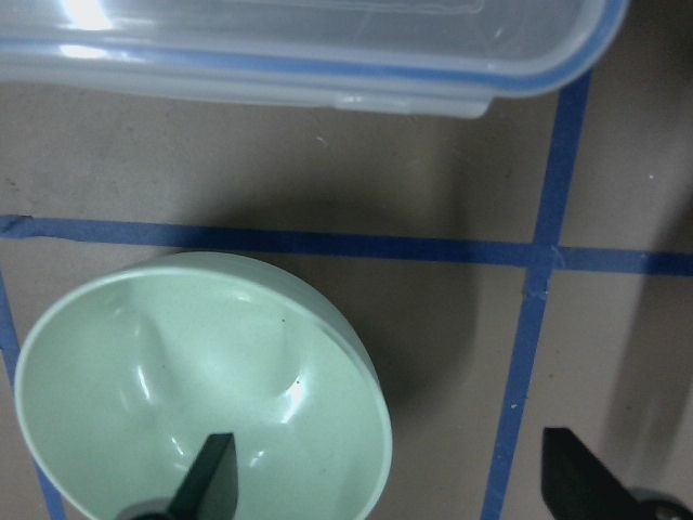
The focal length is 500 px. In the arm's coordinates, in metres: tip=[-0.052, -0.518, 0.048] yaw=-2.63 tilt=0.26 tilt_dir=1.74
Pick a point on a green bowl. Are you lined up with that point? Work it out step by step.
Green bowl: pixel (177, 349)
Where the gripper would land: (386, 423)
Offset right in the picture ≈ -0.095 m
Offset up in the picture ≈ -0.005 m, ignoring height (the point only appears above the landing spot because of the viewpoint)
Picture right, in the arm's axes = (cos(yaw), sin(yaw)) = (cos(-2.63), sin(-2.63)) = (-0.872, -0.490)
Picture up, in the arm's axes = (-sin(yaw), cos(yaw)) = (0.490, -0.872)
Move = offset right × picture right + offset up × picture up = -0.095 × (-0.872, -0.490) + (-0.005) × (0.490, -0.872) = (0.080, 0.051) m
New position = tip + move = (-0.052, -0.518) + (0.080, 0.051) = (0.028, -0.467) m
Distance to move = √(0.080² + 0.051²) = 0.095 m
Lined up (within 0.02 m)? 0.095 ≥ 0.02, so no
